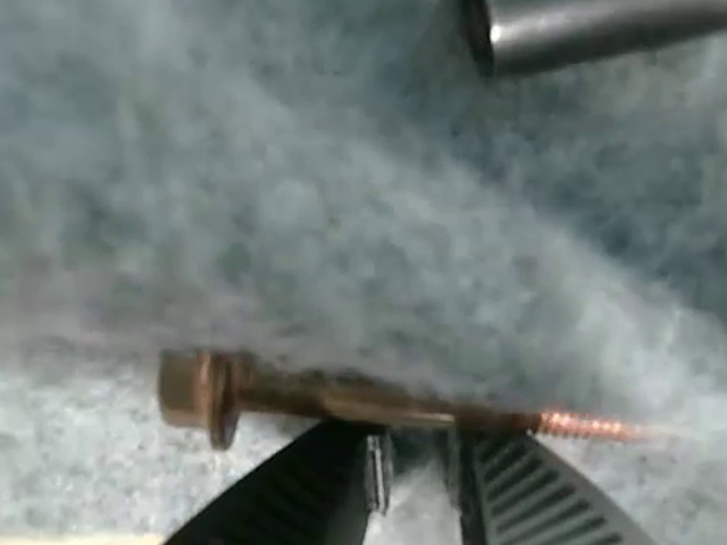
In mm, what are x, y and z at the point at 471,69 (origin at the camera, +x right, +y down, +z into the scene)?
(14, -27, 98)

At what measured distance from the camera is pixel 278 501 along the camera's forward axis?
102 millimetres

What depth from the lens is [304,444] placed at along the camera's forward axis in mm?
115

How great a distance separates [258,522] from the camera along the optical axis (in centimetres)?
9.8

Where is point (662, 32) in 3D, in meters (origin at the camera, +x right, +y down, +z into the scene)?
(0.036, -0.029, 0.090)

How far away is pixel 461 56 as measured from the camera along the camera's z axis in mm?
98

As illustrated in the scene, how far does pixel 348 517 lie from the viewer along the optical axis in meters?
0.110

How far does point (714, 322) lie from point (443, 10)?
0.202 feet

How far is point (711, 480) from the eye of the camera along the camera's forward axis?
11.2cm

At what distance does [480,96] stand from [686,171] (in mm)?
31

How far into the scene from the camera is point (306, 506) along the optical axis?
10.3 cm

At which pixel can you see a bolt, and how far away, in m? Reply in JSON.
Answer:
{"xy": [325, 394], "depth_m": 0.112}

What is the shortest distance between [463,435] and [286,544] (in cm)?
3.2

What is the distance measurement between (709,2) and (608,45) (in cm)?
1.2

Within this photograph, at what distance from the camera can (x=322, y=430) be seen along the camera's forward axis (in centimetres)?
11.8
